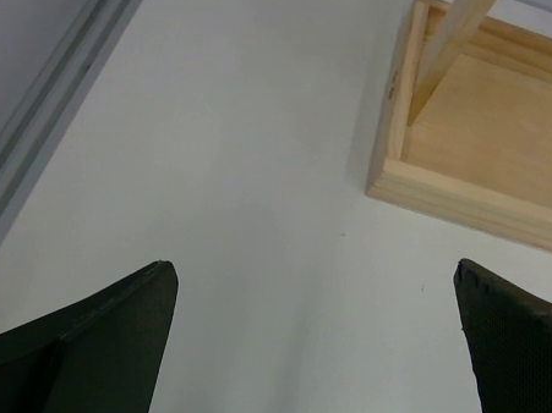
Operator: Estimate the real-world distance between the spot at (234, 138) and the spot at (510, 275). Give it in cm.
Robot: 29.5
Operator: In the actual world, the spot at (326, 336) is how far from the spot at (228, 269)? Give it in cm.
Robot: 10.0
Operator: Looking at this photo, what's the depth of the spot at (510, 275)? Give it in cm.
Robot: 43.9
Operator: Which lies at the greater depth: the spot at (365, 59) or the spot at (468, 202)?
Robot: spot at (365, 59)
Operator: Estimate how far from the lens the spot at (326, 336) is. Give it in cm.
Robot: 39.6
